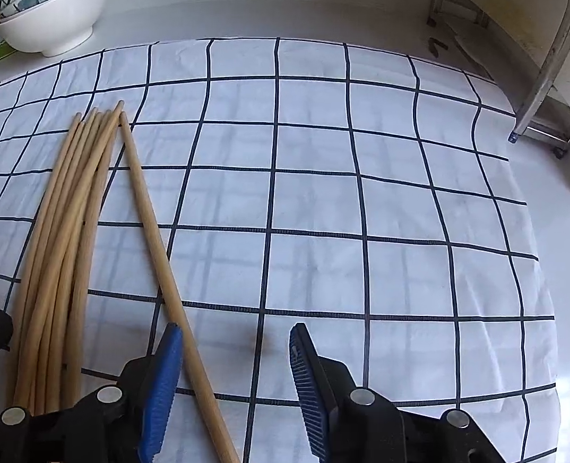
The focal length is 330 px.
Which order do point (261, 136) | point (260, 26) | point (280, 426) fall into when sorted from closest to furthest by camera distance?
point (280, 426) → point (261, 136) → point (260, 26)

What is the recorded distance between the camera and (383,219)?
0.541 feet

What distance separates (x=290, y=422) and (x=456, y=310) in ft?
0.310

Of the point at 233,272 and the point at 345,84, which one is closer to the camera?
the point at 233,272

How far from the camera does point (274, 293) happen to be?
0.143m

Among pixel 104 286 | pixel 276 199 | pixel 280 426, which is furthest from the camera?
pixel 276 199

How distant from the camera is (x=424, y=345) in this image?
13.3 centimetres

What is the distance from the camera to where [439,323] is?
13.9cm

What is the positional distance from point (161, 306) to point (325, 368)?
0.083 m

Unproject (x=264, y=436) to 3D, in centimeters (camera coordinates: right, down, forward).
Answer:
(-0.6, 8.1, 11.2)

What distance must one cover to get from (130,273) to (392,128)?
17.9cm

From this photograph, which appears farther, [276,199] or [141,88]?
[141,88]

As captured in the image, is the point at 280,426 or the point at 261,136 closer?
the point at 280,426

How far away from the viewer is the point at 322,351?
13.2 cm

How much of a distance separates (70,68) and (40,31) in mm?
86

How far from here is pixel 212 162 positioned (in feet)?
0.587

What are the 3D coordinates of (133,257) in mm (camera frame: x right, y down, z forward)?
(-74, 12, 147)

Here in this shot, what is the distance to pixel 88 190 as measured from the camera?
15.8 centimetres

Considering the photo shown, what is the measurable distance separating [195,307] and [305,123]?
130 millimetres

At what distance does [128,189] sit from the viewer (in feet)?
0.550

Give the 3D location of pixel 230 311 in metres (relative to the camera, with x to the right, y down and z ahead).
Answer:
(-0.024, 0.035, 0.138)

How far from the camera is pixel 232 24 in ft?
0.928

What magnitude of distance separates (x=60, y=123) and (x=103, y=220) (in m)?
0.113
